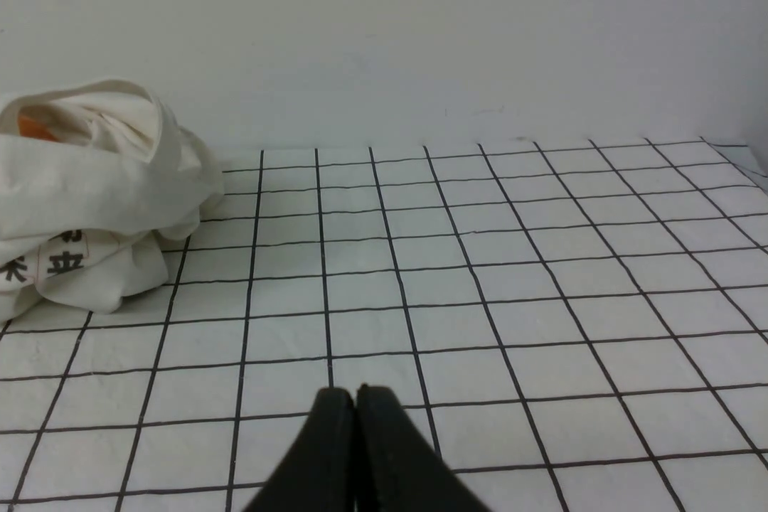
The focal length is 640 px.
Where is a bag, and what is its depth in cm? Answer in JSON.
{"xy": [35, 207], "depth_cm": 32.2}
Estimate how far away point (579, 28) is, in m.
0.517
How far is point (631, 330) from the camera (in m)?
0.370
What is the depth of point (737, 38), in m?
0.530
